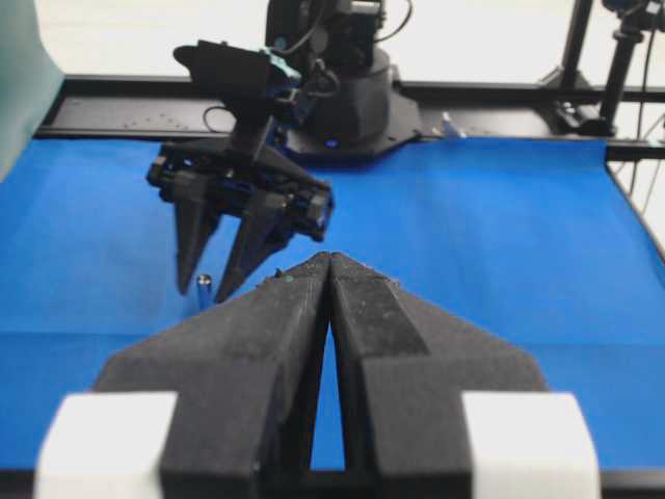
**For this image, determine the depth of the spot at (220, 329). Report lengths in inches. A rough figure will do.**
3 in

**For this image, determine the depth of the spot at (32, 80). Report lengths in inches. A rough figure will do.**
30 in

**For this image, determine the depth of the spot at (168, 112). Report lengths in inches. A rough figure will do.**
32 in

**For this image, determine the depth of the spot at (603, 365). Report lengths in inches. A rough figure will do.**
20 in

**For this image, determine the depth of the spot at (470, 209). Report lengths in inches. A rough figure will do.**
26 in

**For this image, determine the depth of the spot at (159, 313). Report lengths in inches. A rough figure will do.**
21 in

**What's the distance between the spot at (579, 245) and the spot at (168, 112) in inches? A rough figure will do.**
19 in

